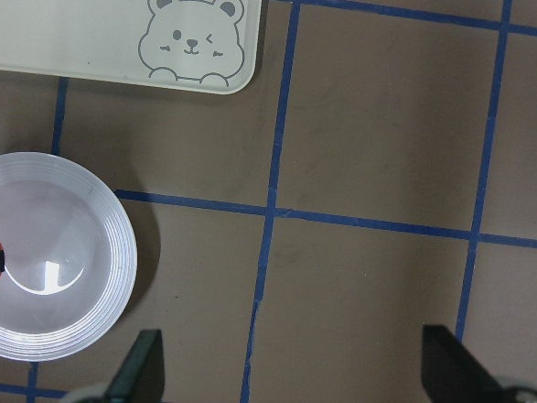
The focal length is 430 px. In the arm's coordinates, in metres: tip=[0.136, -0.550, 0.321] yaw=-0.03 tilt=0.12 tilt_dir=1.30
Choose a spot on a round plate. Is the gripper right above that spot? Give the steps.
Round plate: pixel (59, 223)
Spot straight below the gripper: (261, 236)
Gap right in the image ≈ -0.225 m
Gap up in the image ≈ 0.020 m
Image right, in the arm's axes = (cos(yaw), sin(yaw)) = (cos(-0.03), sin(-0.03)) = (1.000, -0.030)
Image up, in the arm's axes = (-sin(yaw), cos(yaw)) = (0.030, 1.000)
Move = gap right × image right + gap up × image up = -0.225 × (1.000, -0.030) + 0.020 × (0.030, 1.000) = (-0.224, 0.027) m
Goal = tip + move = (0.136, -0.550) + (-0.224, 0.027) = (-0.088, -0.523) m
Distance to move = √((-0.224)² + 0.027²) = 0.226 m
Lined up (within 0.02 m)? 0.226 ≥ 0.02, so no
